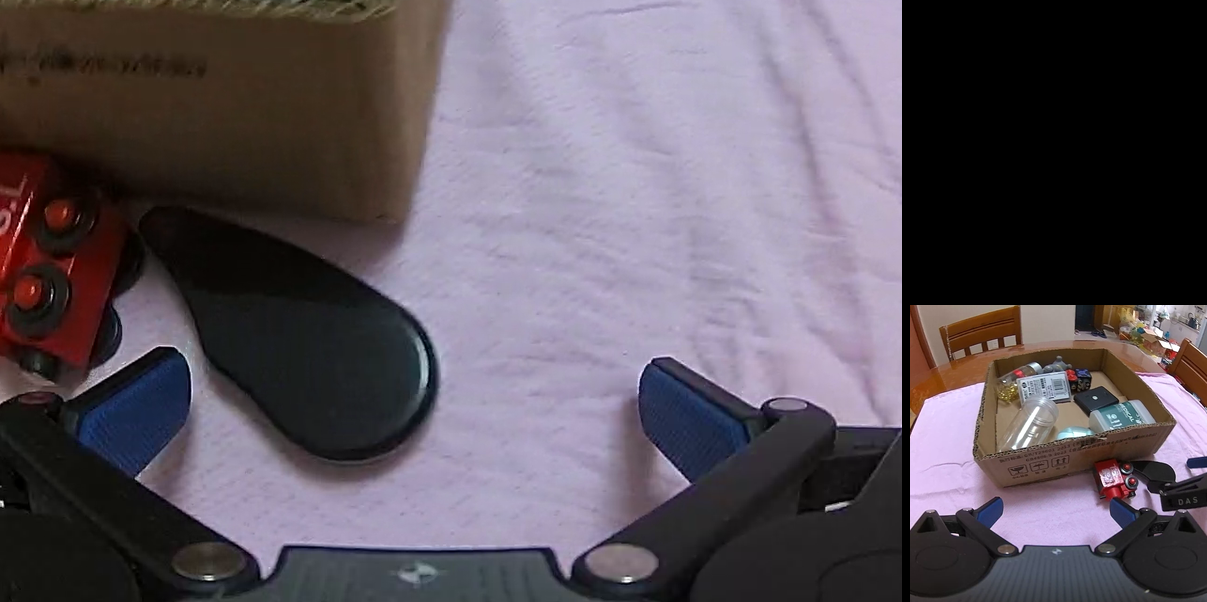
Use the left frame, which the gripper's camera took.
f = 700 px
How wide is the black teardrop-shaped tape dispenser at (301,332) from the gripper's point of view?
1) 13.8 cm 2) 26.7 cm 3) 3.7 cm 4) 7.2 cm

3

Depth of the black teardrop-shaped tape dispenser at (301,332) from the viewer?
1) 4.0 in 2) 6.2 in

2

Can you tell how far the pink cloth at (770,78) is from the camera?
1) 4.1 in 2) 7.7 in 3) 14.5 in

2

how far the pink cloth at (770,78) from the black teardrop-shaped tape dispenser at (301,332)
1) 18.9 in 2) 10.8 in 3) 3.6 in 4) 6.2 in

4

